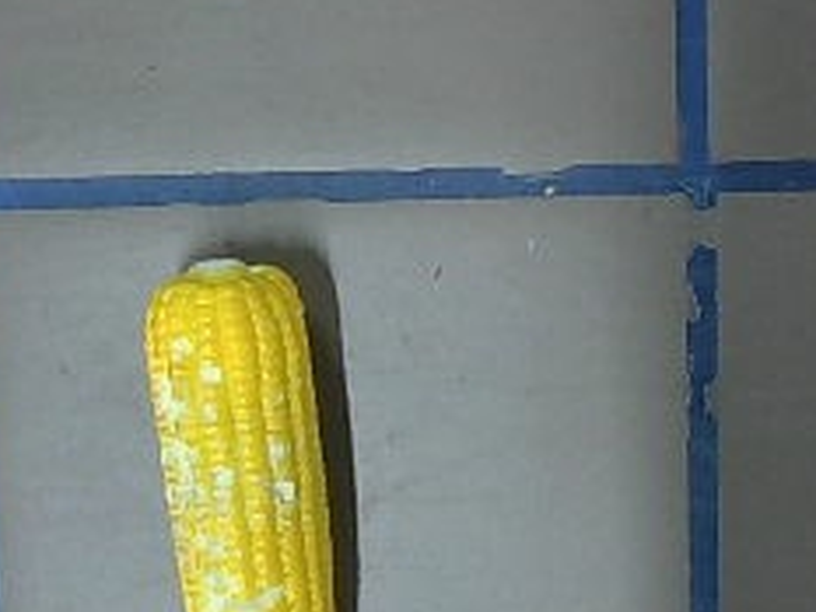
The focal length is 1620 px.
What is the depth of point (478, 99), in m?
0.521
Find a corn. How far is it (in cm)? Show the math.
Pixel: (225, 323)
Edges: (175, 554), (327, 534)
Size in pixels = √((327 − 175)² + (554 − 534)²) = 153 px
Physical size ≈ 4.7 cm
Depth = focal length × physical size ÷ size in pixels = 1620 × 4.7 ÷ 153 = 49.8 cm
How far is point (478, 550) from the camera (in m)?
0.540
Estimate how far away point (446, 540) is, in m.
0.540
